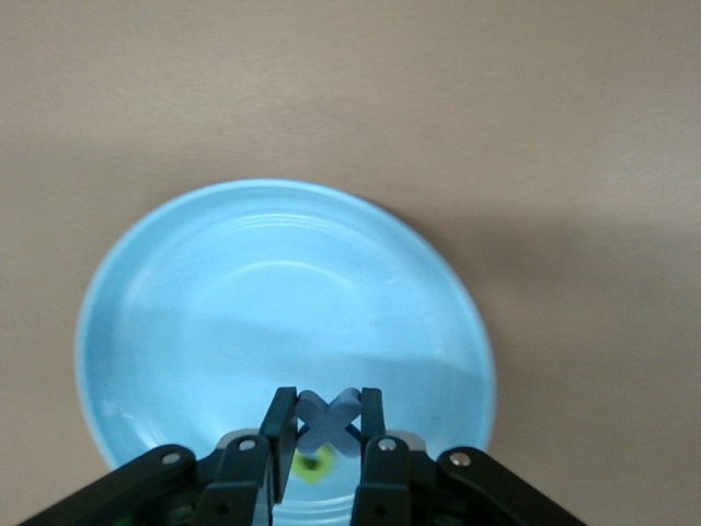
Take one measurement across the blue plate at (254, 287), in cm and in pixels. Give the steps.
Actual size ≈ 18.6 cm
Opposite edges: (78, 326), (477, 313)
Size in the image = √((477 - 78)² + (326 - 313)²) = 399 px
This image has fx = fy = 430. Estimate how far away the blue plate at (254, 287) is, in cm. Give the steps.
Distance from the camera = focal length × actual size / size in the image = 430 × 18.6 / 399 = 20.0 cm
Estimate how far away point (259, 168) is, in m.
0.205
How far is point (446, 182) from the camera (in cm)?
19.7
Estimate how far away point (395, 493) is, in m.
0.090
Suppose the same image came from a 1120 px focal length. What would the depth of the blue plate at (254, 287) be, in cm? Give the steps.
Distance from the camera = focal length × actual size / size in the image = 1120 × 18.6 / 399 = 52.2 cm
